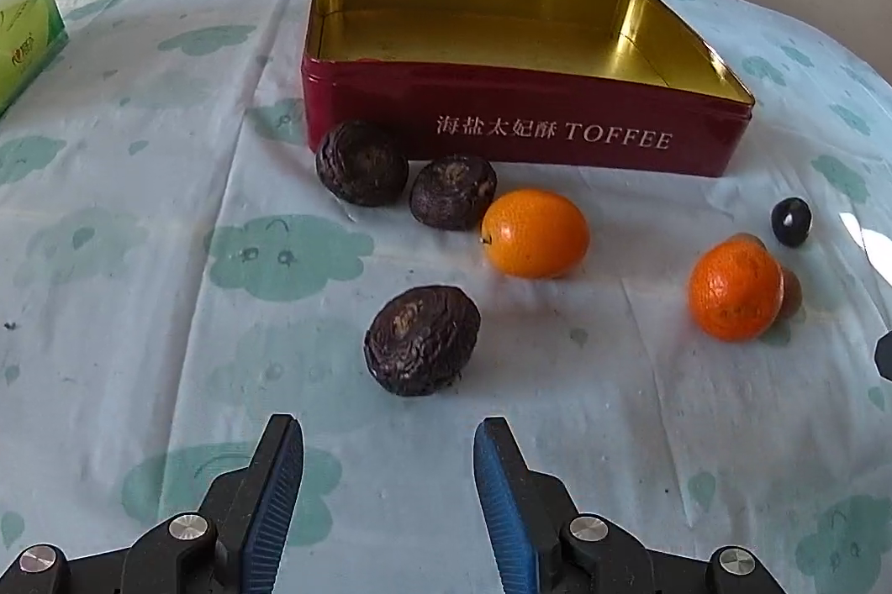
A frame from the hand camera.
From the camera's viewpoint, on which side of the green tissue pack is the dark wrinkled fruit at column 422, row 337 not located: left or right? left
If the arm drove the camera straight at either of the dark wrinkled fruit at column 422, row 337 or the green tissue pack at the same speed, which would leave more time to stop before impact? the green tissue pack
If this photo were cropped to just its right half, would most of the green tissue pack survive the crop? no
